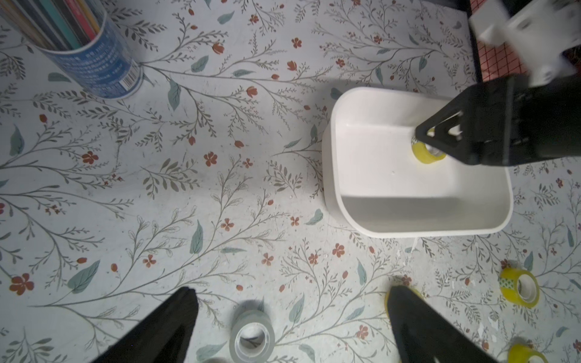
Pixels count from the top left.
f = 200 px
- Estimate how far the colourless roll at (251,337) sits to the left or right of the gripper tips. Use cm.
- left: 4.3cm
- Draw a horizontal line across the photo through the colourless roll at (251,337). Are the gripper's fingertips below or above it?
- above
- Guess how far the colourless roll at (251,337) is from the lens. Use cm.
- 23.0cm
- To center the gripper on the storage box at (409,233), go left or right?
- right
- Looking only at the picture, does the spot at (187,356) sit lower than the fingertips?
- yes
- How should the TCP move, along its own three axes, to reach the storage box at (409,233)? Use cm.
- right: 12.8cm, down: 5.8cm, forward: 10.9cm
